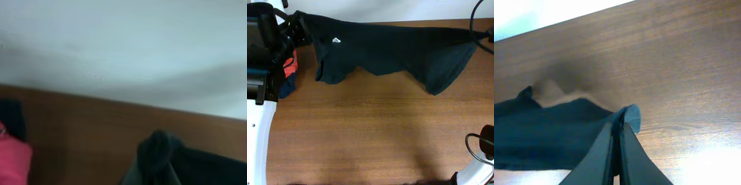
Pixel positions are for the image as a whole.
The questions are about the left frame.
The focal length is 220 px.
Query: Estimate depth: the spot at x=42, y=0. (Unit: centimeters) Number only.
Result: 40.3
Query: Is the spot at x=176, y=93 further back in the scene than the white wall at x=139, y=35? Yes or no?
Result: yes
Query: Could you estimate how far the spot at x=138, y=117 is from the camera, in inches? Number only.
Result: 24.1
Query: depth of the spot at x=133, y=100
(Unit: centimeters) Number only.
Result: 62.6
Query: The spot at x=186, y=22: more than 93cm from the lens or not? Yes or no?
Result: no
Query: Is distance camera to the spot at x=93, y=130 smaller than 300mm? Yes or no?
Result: no
